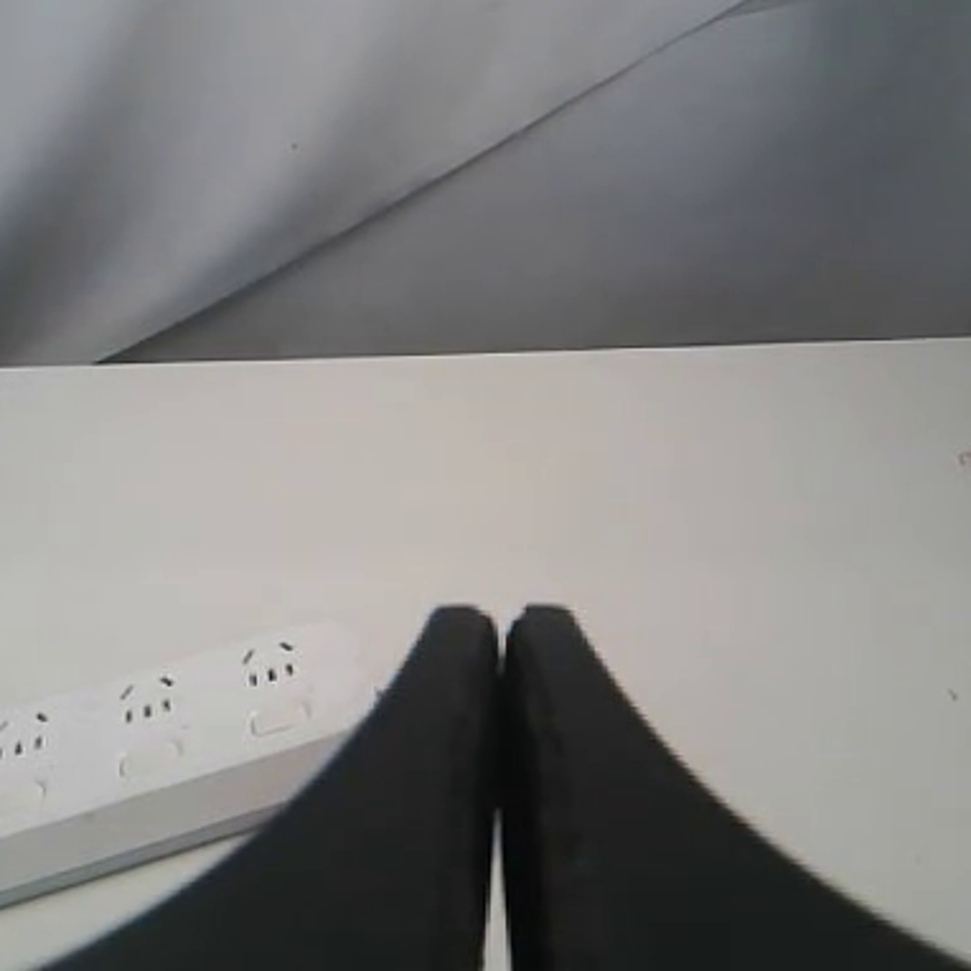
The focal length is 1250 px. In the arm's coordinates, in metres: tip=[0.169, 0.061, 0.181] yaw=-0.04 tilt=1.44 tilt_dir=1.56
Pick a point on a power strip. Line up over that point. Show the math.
Power strip: at (6, 807)
Where the gripper would land: below the image
Gap right in the image: about -0.179 m
Gap up in the image: about 0.201 m
Image right, in the arm's axes = (cos(yaw), sin(yaw)) = (cos(-0.04), sin(-0.04)) = (0.999, -0.040)
Image up, in the arm's axes = (-sin(yaw), cos(yaw)) = (0.040, 0.999)
Move = gap right * image right + gap up * image up = -0.179 * (0.999, -0.040) + 0.201 * (0.040, 0.999) = (-0.171, 0.208) m
Target = tip + move = (0.169, 0.061) + (-0.171, 0.208) = (-0.002, 0.269) m
Length of the move = sqrt((-0.171)^2 + 0.208^2) = 0.269 m
Lined up before moving (within 0.02 m)? 0.269 >= 0.02, so no
